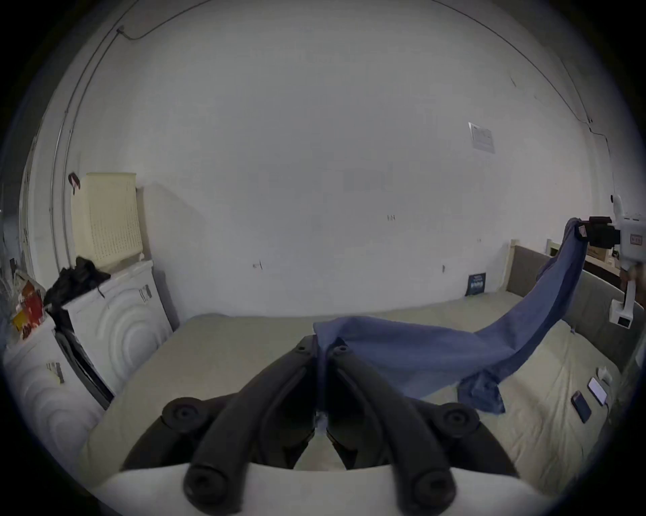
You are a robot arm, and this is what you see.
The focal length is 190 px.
does the camera sit more than 17 in from pixel (468, 192)
Answer yes or no.
Yes
What's the 3D distance pixel (185, 146) to pixel (339, 173)? No need to be exact.
32 in
I need the actual distance from pixel (445, 310) to pixel (433, 171), not the on-screen one. No need to be exact.
28 in
